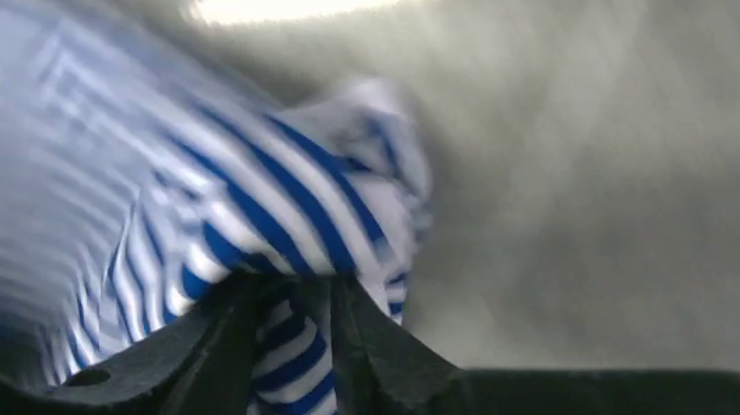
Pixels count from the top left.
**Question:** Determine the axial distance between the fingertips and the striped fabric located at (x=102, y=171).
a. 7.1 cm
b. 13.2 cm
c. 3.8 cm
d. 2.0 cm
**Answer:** c.

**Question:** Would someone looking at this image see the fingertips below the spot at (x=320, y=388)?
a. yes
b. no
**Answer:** b.

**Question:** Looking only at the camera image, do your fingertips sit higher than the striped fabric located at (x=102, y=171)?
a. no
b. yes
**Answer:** a.

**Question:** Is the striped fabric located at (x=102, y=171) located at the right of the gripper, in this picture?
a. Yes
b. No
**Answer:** b.

